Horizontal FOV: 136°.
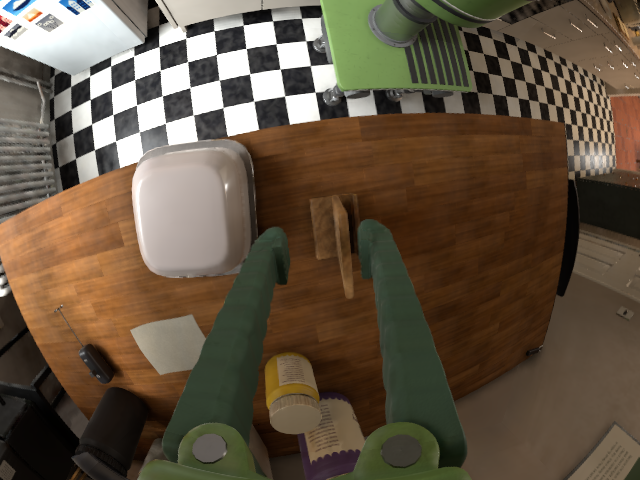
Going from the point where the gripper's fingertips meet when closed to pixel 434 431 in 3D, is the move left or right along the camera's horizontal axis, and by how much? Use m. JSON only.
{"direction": "right", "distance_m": 0.026}

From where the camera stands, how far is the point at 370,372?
0.54 meters

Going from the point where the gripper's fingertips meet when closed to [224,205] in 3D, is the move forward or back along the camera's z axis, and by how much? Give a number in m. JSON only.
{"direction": "forward", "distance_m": 0.087}

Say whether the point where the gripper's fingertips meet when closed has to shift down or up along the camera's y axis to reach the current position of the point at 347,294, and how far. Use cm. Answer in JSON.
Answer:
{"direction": "down", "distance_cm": 5.4}

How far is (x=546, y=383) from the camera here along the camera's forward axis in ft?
1.85

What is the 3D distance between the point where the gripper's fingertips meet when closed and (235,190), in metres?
0.17

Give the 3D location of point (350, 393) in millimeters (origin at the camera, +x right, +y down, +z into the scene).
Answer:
(69, 349, 543)

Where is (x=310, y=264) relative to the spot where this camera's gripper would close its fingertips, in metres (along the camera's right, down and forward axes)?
(-0.019, 0.034, 0.213)

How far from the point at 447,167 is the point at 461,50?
80.6 centimetres

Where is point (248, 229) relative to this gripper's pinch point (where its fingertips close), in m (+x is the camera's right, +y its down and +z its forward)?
(-0.109, -0.022, 0.157)

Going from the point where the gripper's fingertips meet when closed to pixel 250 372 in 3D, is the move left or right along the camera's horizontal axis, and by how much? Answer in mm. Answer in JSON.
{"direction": "left", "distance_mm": 31}

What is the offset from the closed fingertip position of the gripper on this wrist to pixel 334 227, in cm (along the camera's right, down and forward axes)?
(2.0, -2.6, 19.1)

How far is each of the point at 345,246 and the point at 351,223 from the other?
15.4 centimetres

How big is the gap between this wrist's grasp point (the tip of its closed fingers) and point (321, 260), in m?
0.22

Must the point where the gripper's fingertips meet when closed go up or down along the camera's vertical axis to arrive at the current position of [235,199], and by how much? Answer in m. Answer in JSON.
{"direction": "up", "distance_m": 0.059}

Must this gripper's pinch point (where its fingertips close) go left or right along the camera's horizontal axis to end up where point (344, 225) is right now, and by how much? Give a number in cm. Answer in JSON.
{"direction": "right", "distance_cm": 2.2}

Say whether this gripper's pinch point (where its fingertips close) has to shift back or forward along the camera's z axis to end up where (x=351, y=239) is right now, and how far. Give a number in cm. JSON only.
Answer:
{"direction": "forward", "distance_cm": 20.1}

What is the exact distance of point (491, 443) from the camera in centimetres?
46.6

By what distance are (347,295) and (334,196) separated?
16.5cm

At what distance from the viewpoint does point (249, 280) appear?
149 millimetres
